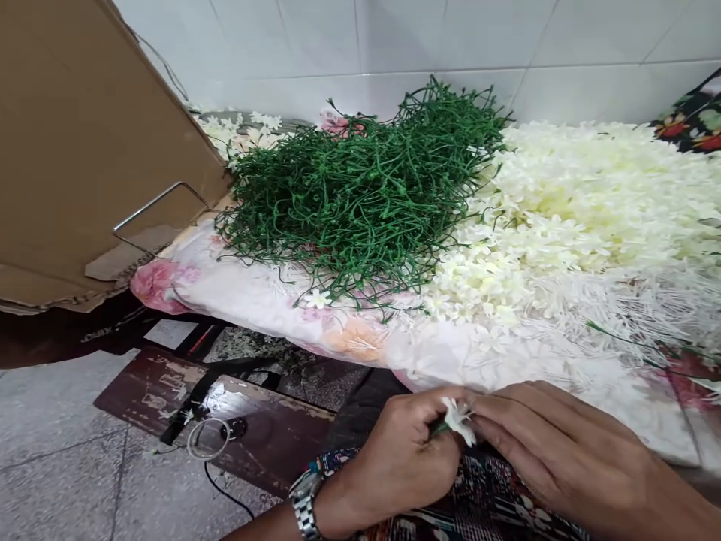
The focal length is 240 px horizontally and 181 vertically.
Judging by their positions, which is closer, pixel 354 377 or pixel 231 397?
pixel 231 397

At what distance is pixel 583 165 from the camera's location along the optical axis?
23.2 cm

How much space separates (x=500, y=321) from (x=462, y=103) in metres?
0.37

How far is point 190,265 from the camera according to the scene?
13.09 inches

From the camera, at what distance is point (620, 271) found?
0.23 m

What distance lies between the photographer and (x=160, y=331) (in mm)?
1219

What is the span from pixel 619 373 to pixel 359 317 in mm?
238

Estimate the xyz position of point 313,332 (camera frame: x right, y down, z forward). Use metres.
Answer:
(-0.052, 0.092, 0.262)

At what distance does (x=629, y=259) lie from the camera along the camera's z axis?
0.816 feet

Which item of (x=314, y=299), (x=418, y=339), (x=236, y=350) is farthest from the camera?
(x=236, y=350)

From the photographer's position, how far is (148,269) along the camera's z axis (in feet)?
1.07

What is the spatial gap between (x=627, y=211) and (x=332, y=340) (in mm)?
338

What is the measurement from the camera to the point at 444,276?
25.5 cm

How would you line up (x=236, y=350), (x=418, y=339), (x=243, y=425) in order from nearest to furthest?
(x=418, y=339) → (x=243, y=425) → (x=236, y=350)

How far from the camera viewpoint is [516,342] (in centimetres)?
23.3

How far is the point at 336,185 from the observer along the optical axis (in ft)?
0.93

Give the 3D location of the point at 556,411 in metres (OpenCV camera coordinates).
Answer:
(0.108, 0.104, 0.133)

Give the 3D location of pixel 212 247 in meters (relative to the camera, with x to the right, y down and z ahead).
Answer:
(-0.221, -0.045, 0.352)

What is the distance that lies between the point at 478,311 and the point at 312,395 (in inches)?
38.47

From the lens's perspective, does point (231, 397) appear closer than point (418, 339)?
No

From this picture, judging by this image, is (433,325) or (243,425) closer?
(433,325)

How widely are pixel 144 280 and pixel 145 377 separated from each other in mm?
419

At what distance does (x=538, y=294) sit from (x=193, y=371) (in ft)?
2.25
